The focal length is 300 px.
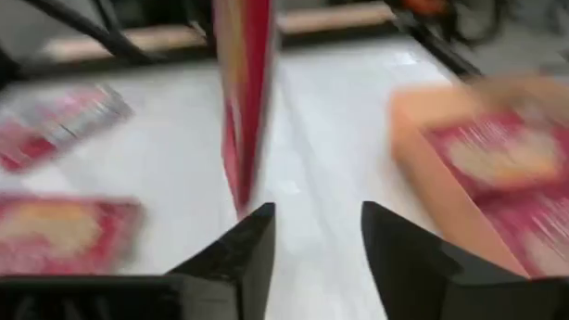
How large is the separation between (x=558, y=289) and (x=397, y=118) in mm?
294

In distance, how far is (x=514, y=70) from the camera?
2036 mm

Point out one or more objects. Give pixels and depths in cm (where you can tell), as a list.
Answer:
- tray [461, 197]: 22.5 cm
- bag [242, 96]

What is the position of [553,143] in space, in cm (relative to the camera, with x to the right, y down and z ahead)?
(27.3, -1.7, 29.6)

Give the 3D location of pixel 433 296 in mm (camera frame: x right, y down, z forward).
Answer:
(31, 28, 61)

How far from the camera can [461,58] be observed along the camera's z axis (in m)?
0.47

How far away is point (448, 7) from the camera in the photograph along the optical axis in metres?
2.75

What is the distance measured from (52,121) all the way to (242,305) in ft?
1.51

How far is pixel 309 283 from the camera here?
24.3cm

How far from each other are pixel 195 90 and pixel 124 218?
243 millimetres

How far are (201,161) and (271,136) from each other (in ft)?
0.29

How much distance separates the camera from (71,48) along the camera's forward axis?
57.4cm

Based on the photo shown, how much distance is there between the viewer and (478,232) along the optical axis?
0.696 ft

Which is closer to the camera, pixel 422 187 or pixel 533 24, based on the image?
pixel 422 187

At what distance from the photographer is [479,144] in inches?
11.88

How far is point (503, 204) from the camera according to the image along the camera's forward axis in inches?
10.66

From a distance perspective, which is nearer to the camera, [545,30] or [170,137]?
[170,137]

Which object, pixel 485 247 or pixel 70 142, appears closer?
pixel 485 247
